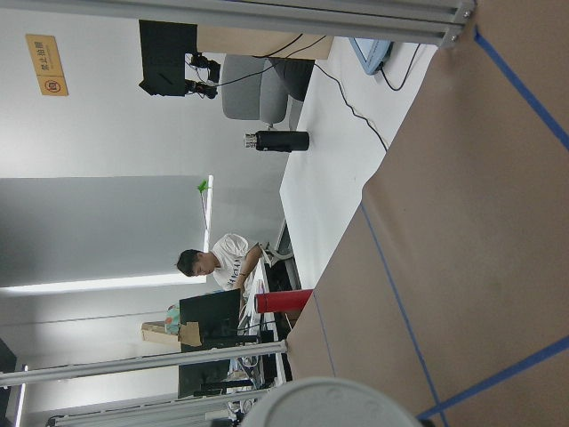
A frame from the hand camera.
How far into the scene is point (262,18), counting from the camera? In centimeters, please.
About 47.2 centimeters.
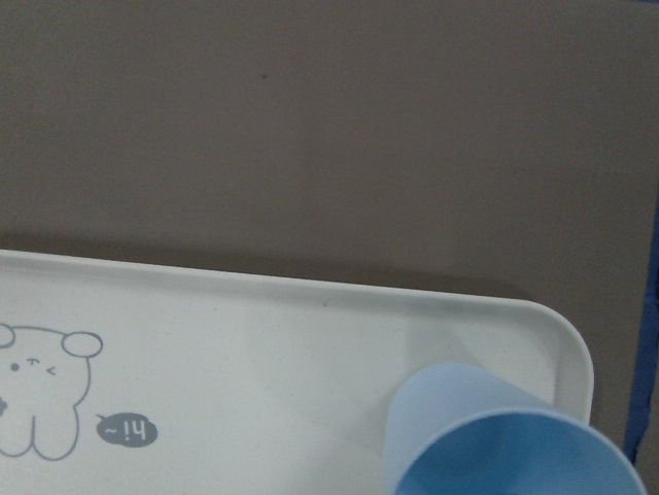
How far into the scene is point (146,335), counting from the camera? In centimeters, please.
About 22.1 centimeters.
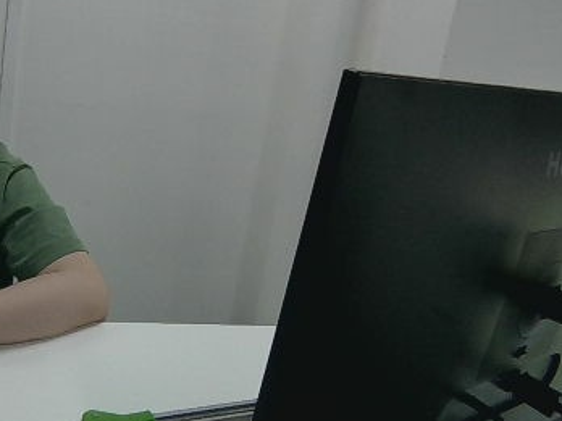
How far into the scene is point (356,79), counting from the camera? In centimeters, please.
About 37.9 centimeters.
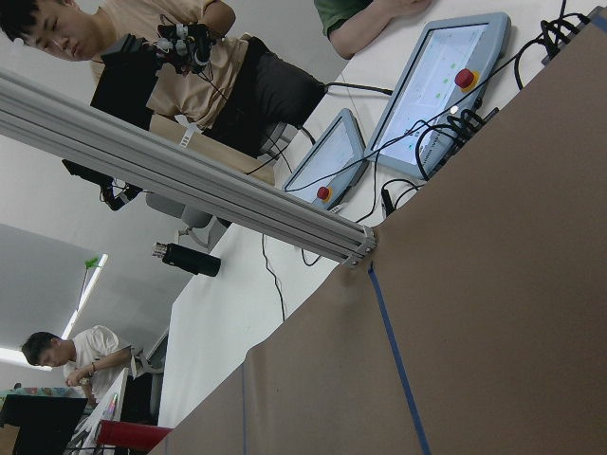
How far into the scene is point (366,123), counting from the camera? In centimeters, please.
About 101.3 centimeters.
